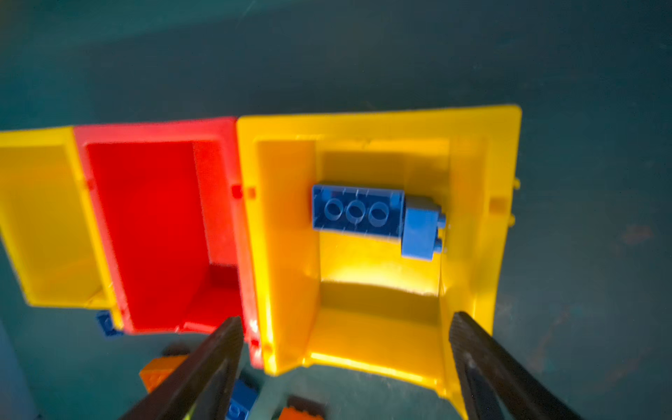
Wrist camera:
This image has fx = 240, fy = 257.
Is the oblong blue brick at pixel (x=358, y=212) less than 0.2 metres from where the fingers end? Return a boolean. True
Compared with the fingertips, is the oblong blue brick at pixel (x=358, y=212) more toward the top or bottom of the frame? Top.
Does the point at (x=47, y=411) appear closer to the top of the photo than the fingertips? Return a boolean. False.
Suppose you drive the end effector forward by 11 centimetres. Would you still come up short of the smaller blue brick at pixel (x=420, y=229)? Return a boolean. False
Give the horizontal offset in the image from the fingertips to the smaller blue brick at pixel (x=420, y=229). Right: 5.3 centimetres.
